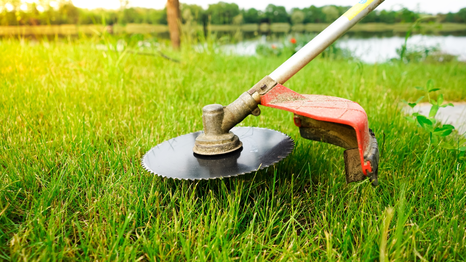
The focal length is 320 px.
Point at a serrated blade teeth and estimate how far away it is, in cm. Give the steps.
Pixel: (219, 164)
Edge pixels: (142, 164), (293, 146)
Span in the image = √((293 - 142)² + (164 - 146)²) = 152 px
Real span ≈ 26.0 cm
Depth = focal length × real span / span in the image = 320 × 26.0 / 152 = 54.7 cm
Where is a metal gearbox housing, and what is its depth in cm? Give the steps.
Pixel: (224, 124)
Edge pixels: (198, 153), (255, 92)
Span in the image = √((255 - 198)² + (153 - 92)²) = 83 px
Real span ≈ 14.4 cm
Depth = focal length × real span / span in the image = 320 × 14.4 / 83 = 55.5 cm
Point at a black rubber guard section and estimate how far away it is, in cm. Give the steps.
Pixel: (356, 163)
Edge pixels: (348, 183), (374, 134)
Span in the image = √((374 - 348)² + (183 - 134)²) = 55 px
Real span ≈ 8.3 cm
Depth = focal length × real span / span in the image = 320 × 8.3 / 55 = 48.3 cm
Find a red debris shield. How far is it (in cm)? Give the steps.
Pixel: (324, 113)
Edge pixels: (271, 89), (369, 134)
Span in the image = √((369 - 271)² + (134 - 89)²) = 108 px
Real span ≈ 15.4 cm
Depth = focal length × real span / span in the image = 320 × 15.4 / 108 = 45.6 cm
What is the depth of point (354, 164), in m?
0.48
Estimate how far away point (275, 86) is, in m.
0.52
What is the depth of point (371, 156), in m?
0.43
